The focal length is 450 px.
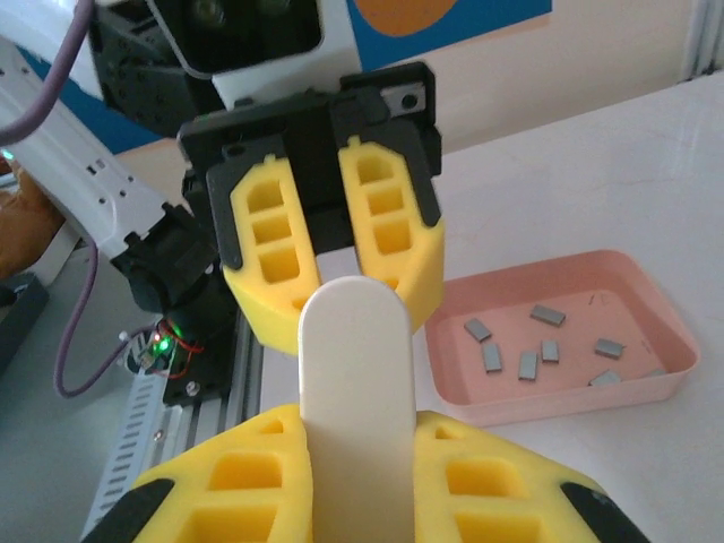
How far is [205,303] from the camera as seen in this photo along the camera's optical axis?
1.506ft

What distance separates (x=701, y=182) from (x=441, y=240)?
498 mm

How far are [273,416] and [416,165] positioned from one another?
0.09 metres

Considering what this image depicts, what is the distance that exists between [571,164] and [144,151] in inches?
24.38

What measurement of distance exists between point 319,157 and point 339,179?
1.3 cm

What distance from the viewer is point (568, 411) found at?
12.80 inches

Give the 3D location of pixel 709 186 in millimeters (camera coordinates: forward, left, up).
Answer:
(468, -372, 91)

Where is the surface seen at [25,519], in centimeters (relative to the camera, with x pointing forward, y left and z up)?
(39.4, 29.9, -22.2)

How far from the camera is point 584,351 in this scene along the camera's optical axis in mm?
364

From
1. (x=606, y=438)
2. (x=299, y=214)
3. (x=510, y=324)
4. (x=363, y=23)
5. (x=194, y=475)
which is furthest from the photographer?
(x=363, y=23)

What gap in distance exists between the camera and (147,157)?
0.69m

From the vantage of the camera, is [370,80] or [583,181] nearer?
[370,80]

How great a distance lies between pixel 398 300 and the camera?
0.275ft

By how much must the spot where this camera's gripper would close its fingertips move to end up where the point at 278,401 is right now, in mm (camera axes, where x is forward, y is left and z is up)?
(319, 77, -87)

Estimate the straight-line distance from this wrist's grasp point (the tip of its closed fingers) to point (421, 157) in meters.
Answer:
0.08

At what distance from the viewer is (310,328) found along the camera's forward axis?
0.271ft

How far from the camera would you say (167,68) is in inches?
8.85

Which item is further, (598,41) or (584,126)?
(598,41)

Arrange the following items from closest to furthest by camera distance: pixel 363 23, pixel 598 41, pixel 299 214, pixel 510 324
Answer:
pixel 299 214
pixel 510 324
pixel 363 23
pixel 598 41

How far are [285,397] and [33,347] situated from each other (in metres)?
0.41

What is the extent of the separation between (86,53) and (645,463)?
0.43 metres

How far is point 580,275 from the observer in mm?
398

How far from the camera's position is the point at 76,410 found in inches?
18.88

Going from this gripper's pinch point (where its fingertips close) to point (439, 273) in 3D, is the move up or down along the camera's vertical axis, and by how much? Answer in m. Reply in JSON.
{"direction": "up", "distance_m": 0.033}

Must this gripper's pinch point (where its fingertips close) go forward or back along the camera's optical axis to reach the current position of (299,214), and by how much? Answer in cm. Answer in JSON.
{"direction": "forward", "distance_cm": 3.6}

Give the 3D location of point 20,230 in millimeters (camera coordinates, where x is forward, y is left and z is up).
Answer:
(653, 503, 61)

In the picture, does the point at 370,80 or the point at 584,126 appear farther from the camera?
the point at 584,126
